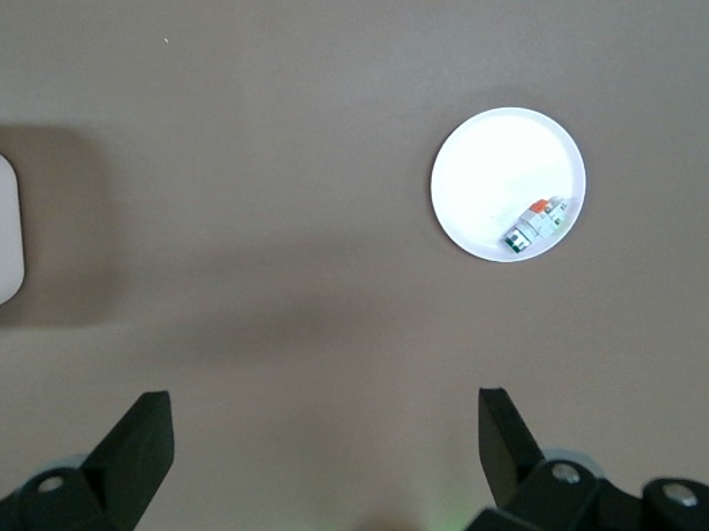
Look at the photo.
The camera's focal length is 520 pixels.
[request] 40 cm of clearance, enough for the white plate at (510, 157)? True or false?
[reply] True
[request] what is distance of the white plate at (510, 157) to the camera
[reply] Approximately 62.6 cm
